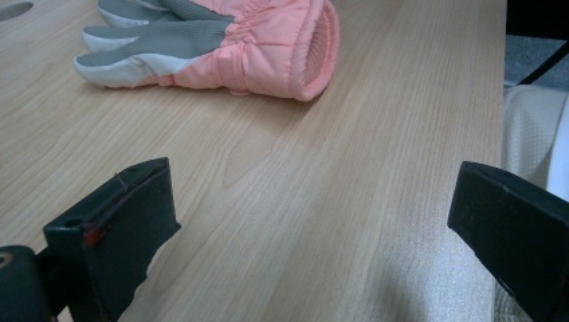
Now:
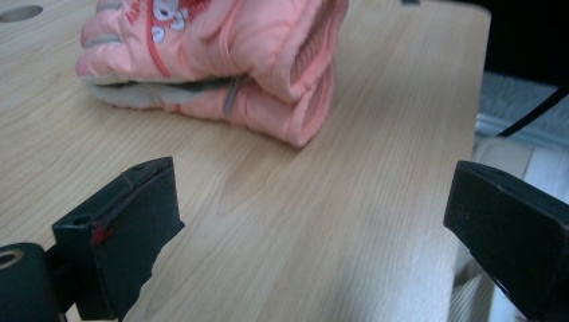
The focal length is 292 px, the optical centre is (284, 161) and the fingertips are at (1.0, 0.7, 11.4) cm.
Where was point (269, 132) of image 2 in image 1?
[272, 93]
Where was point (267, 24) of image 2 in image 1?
out of view
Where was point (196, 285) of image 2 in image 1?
[205, 260]
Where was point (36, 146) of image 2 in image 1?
[31, 136]
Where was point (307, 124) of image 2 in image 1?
[313, 80]
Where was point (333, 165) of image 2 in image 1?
[346, 123]
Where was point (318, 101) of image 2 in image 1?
[323, 57]
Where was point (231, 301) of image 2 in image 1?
[243, 276]
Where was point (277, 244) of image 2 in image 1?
[290, 211]
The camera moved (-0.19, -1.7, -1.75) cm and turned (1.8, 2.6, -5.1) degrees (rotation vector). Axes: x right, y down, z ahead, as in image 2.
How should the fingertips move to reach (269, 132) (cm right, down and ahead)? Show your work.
Same point in image 1: (272, 93)
Lens distortion: small
Corrected for the turn = (272, 93) rotated by (-1.8, -2.6, 5.1) degrees = (265, 101)
Parallax in y = 101 - 132 = -31 px
Pixels from centre = 101 - 161 = -60 px
Depth = (focal length * move down - pixels from centre * move ahead) / parallax = (292 * (-1.7) - (-60) * (-1.75)) / (-31) = (-496.4 - 105) / (-31) = -601.4 / (-31) = 19.4 cm
Right of the camera = (x - centre x) * depth / focal length = (269 - 284) * 19.4 / 292 = -1.0 cm
Down from the camera = (y - centre y) * depth / focal length = (132 - 161) * 19.4 / 292 = -1.9 cm
From the fingertips = (right, down, depth) - fingertips = (-1.0, -1.9, 19.4) - (1.0, 0.7, 11.4) = (-2.0, -2.6, 8.0) cm
Would the fingertips close on that exact spot? no
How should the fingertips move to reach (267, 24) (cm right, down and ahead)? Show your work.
Same point in image 1: out of view, so can't triangulate
Estimated depth: about 15.7 cm
Right of the camera = (x - centre x) * depth / focal length = (267 - 284) * 15.7 / 292 = -0.9 cm
Down from the camera = (y - centre y) * depth / focal length = (24 - 161) * 15.7 / 292 = -7.4 cm
From the fingertips = (right, down, depth) - fingertips = (-0.9, -7.4, 15.7) - (1.0, 0.7, 11.4) = (-1.9, -8.1, 4.3) cm
Would the fingertips close on that exact spot? no
